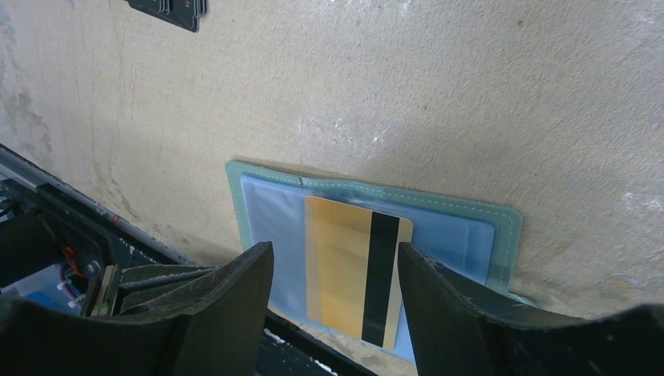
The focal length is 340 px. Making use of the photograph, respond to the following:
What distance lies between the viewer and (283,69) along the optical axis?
0.164 m

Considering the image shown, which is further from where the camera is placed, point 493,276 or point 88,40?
point 88,40

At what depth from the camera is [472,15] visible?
117mm

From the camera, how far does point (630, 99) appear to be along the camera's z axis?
0.105m

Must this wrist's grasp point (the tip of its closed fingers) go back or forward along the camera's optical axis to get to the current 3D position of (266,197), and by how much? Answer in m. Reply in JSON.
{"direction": "forward", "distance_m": 0.039}

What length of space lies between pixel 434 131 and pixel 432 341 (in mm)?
82

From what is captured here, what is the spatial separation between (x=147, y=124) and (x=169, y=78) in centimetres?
4.8

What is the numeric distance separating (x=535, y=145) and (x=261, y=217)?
0.141 meters

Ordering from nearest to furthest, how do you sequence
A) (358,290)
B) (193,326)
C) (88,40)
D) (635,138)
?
1. (193,326)
2. (635,138)
3. (358,290)
4. (88,40)

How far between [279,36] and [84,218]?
1.024ft

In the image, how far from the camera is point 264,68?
169 millimetres

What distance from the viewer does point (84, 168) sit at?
0.308 metres

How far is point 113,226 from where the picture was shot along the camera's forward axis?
32.8 centimetres

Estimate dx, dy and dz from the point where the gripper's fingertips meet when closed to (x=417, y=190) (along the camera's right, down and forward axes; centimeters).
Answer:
(3.8, -2.7, 0.5)

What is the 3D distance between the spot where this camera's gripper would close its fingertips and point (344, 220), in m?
0.022

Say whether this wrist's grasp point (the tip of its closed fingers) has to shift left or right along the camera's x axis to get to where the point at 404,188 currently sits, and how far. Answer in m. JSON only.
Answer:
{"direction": "right", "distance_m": 0.032}

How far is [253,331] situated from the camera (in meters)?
0.113

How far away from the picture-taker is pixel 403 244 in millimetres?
138

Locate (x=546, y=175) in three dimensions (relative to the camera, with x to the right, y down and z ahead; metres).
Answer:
(0.077, -0.006, 0.125)

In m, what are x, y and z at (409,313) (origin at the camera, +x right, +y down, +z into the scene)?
(0.026, 0.043, 0.122)

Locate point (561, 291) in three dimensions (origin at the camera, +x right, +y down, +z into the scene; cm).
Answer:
(9.1, 4.1, 13.8)

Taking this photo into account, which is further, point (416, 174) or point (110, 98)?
point (110, 98)

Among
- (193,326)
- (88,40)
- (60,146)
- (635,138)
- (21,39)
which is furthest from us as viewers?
(60,146)

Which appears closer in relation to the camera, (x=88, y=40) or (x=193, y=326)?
(x=193, y=326)

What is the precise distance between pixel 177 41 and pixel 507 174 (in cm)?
18.5

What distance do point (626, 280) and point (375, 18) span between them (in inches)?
5.41

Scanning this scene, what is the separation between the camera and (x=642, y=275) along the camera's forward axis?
122mm
